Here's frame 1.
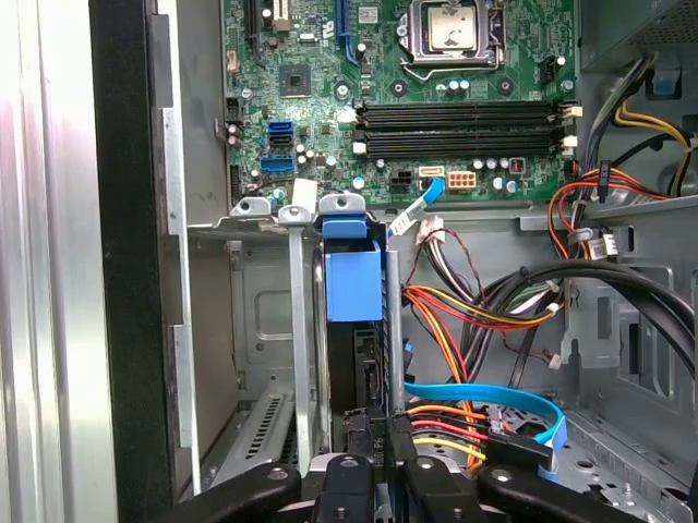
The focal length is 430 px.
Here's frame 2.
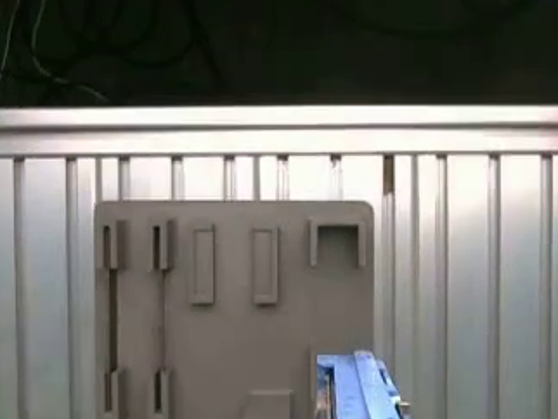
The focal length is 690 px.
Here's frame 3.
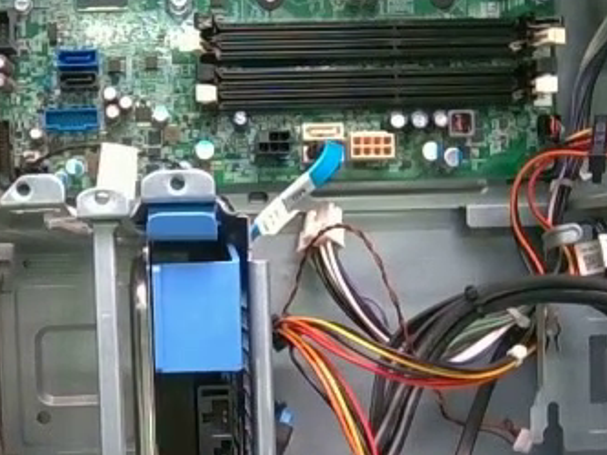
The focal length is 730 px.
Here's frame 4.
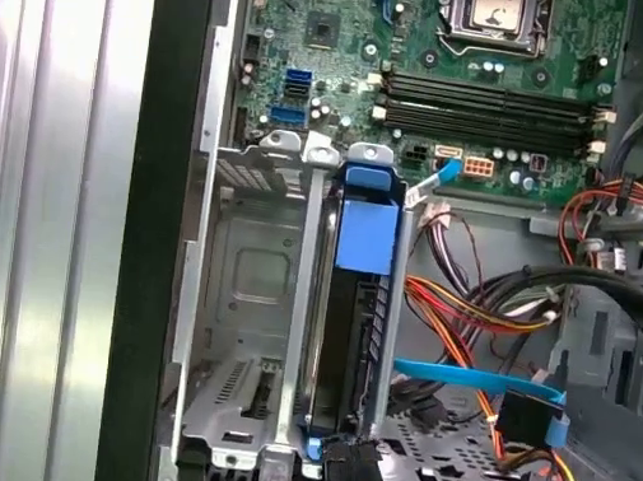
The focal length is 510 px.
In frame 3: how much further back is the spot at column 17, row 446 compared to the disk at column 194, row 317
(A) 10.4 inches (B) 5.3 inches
(B) 5.3 inches
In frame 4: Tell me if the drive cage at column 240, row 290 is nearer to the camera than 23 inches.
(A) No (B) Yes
(B) Yes
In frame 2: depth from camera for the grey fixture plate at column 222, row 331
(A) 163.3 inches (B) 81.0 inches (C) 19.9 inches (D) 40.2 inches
(C) 19.9 inches
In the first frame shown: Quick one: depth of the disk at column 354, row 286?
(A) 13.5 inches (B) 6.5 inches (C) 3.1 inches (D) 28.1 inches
(B) 6.5 inches
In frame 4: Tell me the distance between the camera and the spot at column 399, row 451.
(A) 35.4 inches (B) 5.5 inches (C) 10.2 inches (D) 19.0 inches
(C) 10.2 inches
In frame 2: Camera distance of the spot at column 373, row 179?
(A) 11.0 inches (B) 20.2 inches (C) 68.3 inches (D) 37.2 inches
(B) 20.2 inches
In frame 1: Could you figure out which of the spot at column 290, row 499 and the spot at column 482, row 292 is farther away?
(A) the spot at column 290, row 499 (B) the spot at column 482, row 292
(B) the spot at column 482, row 292
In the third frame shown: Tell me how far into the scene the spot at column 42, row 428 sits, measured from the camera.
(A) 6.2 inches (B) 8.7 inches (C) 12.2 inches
(C) 12.2 inches
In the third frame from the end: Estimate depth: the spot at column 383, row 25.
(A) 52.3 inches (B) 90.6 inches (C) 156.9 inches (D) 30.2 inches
(A) 52.3 inches
